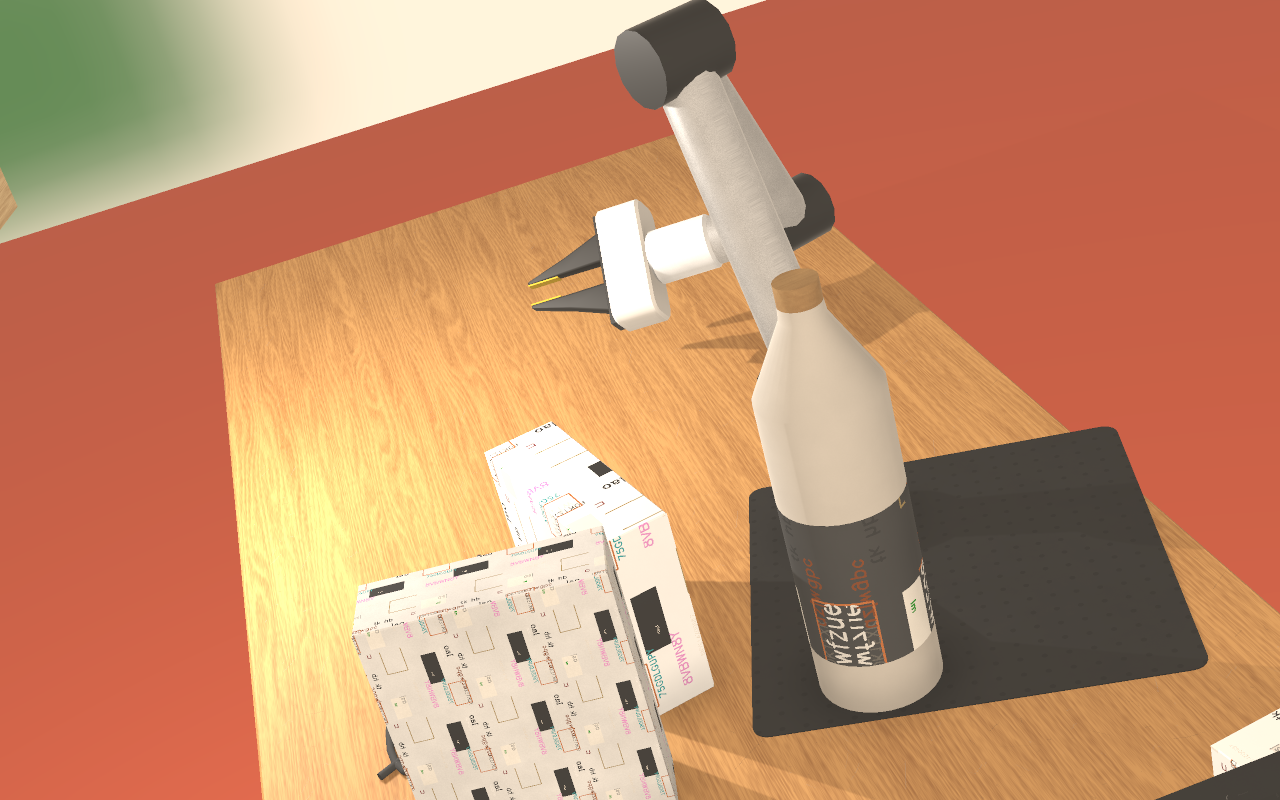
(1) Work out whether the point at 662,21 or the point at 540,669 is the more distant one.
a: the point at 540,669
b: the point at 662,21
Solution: b
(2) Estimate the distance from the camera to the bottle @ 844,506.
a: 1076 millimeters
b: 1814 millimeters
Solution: a
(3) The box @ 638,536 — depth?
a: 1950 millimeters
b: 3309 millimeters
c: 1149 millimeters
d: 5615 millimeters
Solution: c
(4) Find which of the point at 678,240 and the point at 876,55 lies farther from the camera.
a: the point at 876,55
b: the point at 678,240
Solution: a
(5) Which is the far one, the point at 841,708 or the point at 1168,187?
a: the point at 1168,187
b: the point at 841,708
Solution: a
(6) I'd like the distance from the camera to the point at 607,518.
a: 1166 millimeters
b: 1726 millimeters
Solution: a
